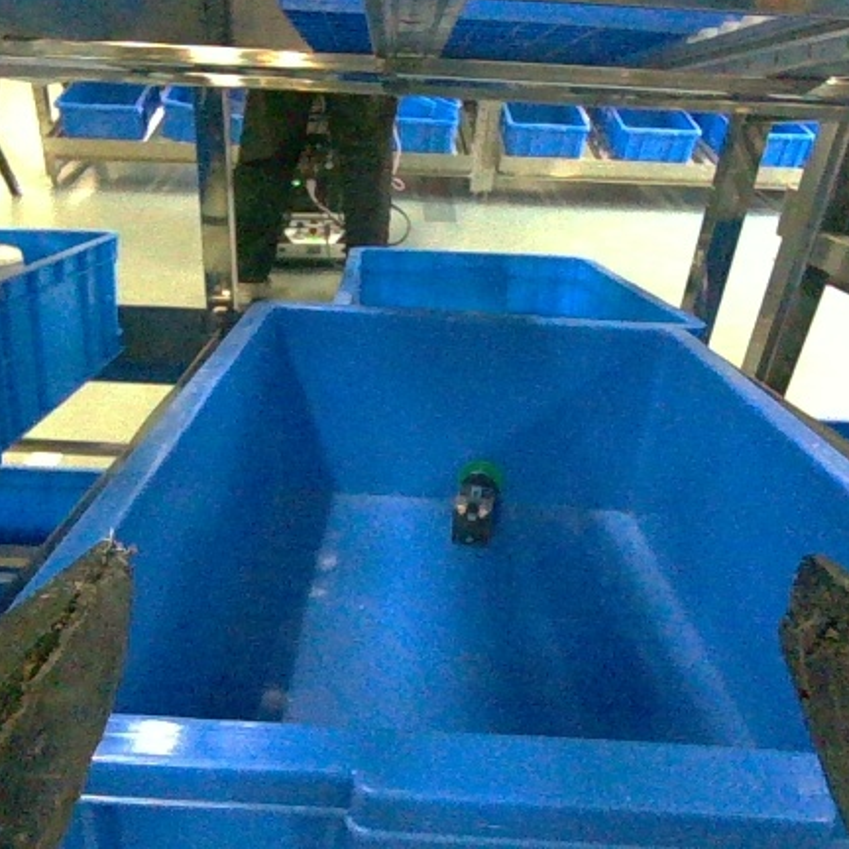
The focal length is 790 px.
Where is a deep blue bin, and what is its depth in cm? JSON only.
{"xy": [515, 283], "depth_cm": 107.5}
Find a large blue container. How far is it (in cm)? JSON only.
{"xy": [344, 680], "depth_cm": 48.5}
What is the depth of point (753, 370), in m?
1.062
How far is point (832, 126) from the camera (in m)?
0.916
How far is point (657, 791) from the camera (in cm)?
19.8
